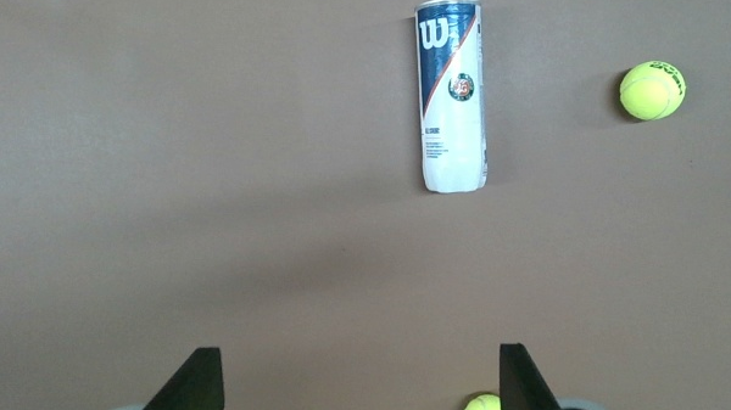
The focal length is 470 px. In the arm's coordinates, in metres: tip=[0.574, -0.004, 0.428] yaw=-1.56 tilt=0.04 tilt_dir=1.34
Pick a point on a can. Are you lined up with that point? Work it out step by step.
Can: pixel (447, 21)
Where the gripper would land: (394, 191)
Error right in the image ≈ 0.062 m
Error up in the image ≈ 0.194 m
Image right, in the arm's axes = (cos(yaw), sin(yaw)) = (cos(-1.56), sin(-1.56)) = (0.011, -1.000)
Image up, in the arm's axes = (-sin(yaw), cos(yaw)) = (1.000, 0.011)
Move = error right · image right + error up · image up = 0.062 · (0.011, -1.000) + 0.194 · (1.000, 0.011) = (0.195, -0.060) m
Goal = tip + move = (0.574, -0.004) + (0.195, -0.060) = (0.769, -0.064) m
Length of the move = √(0.195² + (-0.060)²) = 0.204 m
Lined up (within 0.02 m)? 0.204 ≥ 0.02, so no
